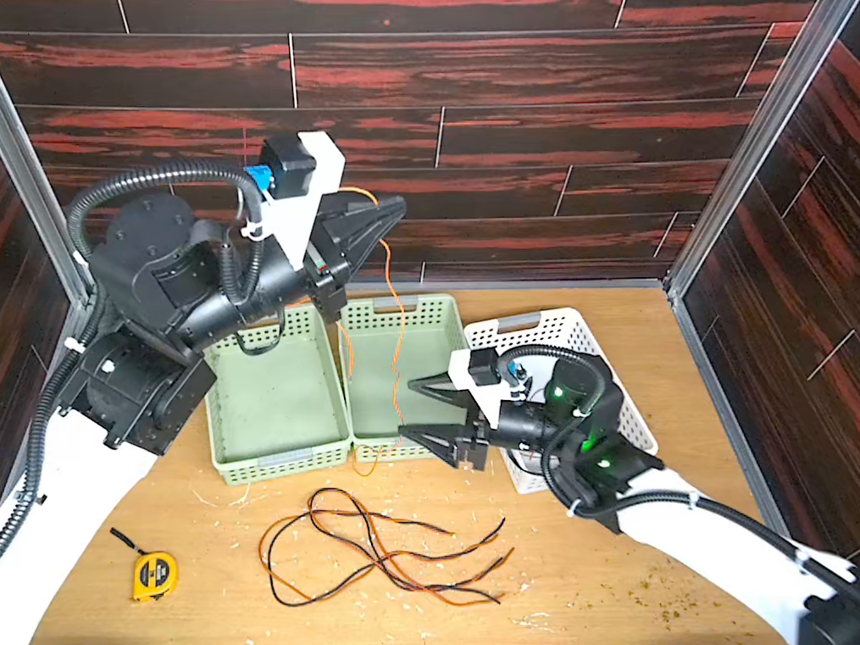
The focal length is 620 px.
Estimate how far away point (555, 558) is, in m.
0.890
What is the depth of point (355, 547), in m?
0.881
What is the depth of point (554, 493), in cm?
63.8
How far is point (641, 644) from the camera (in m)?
0.821
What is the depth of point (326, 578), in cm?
87.9
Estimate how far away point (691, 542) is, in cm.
53.0
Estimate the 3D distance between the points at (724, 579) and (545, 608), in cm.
37.6
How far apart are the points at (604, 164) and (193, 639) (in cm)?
96.2
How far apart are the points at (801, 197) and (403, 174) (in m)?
0.589
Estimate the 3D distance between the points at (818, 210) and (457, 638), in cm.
78.0
